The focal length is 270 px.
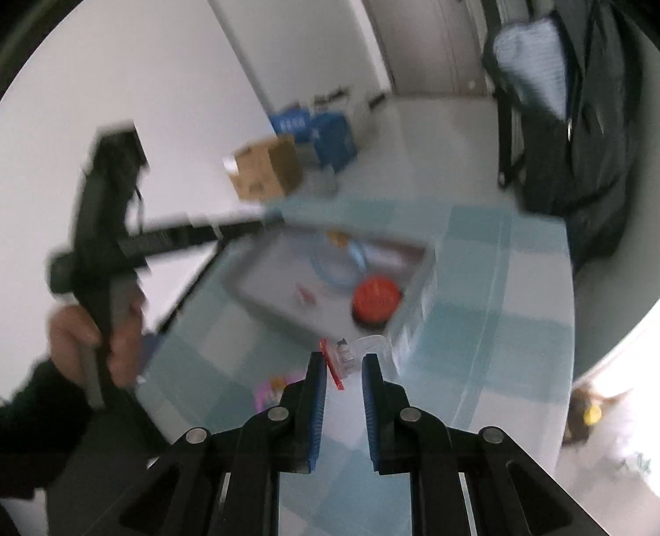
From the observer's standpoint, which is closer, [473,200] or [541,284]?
[541,284]

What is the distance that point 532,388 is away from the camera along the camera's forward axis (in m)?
0.142

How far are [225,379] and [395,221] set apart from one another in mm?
260

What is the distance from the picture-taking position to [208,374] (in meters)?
0.256

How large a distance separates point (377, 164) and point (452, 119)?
28.75 inches

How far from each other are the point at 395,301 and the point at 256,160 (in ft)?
2.942

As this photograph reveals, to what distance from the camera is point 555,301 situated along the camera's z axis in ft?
0.574

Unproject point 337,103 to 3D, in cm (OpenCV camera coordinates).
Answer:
(2.5, -86.4, 123.1)

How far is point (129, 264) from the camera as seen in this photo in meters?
0.139

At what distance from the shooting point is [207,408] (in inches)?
8.98

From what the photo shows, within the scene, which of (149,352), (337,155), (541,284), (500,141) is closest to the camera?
(541,284)

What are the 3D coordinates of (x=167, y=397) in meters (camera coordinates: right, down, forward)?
(-0.196, 0.147, 0.252)

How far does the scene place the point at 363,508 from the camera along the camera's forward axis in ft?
0.430

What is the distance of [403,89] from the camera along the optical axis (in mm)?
1981

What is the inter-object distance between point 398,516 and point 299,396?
0.136 metres

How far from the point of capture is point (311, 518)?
0.134 metres

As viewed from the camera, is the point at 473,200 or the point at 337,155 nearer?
the point at 473,200
